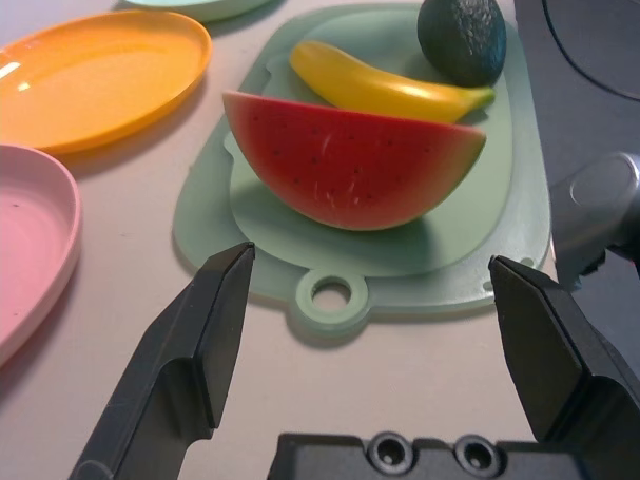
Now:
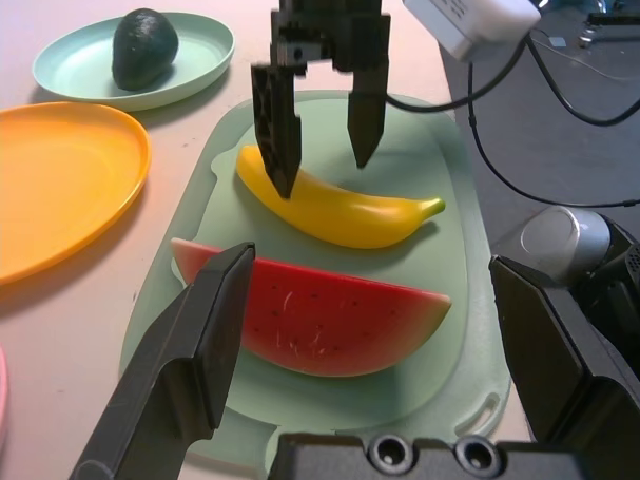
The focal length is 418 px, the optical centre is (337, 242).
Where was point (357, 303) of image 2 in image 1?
[393, 142]
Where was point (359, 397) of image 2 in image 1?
[390, 253]
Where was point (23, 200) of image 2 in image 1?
[98, 91]
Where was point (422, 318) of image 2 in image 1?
[456, 155]
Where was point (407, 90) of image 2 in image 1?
hidden
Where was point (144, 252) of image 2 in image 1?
[201, 134]
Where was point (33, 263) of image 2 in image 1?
[104, 133]
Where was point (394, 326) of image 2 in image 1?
[428, 167]
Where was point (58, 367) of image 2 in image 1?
[121, 218]
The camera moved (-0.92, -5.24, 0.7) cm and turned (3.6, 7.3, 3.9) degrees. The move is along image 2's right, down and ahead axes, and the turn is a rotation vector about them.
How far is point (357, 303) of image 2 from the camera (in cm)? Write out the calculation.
Match in image 1: (393, 142)
Lens distortion: small
With the camera's turn undone = (393, 142) rotated by (-3.6, -7.3, -3.9) degrees = (333, 168)
Shift in y = 168 - 303 = -135 px
Pixels from centre = 168 - 242 = -74 px
Depth = (focal length · move down - pixels from centre · move ahead) / shift = (418 · (-5.24) - (-74) · 0.7) / (-135) = (-2190.32 - (-51.8)) / (-135) = -2138.52 / (-135) = 15.8 cm
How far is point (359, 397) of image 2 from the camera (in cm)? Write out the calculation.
Match in image 1: (390, 253)
Lens distortion: small
With the camera's turn undone = (390, 253) rotated by (-3.6, -7.3, -3.9) degrees = (338, 277)
Shift in y = 277 - 397 = -120 px
Pixels from centre = 277 - 242 = 35 px
Depth = (focal length · move down - pixels from centre · move ahead) / shift = (418 · (-5.24) - 35 · 0.7) / (-120) = (-2190.32 - 24.5) / (-120) = -2214.82 / (-120) = 18.5 cm
